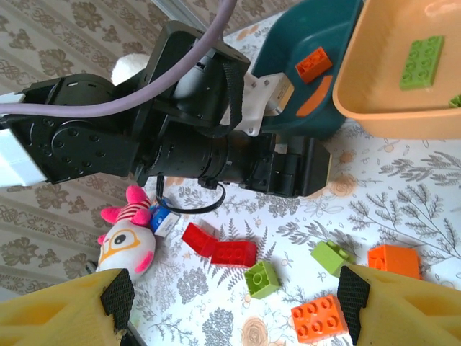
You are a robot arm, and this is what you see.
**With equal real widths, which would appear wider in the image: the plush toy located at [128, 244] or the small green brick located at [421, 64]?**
the small green brick

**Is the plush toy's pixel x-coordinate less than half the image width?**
yes

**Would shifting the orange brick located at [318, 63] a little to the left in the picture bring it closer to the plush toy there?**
yes

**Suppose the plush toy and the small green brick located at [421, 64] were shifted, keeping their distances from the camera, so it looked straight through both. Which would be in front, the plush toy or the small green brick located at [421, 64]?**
the small green brick

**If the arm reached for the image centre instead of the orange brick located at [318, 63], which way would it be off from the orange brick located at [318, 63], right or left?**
left

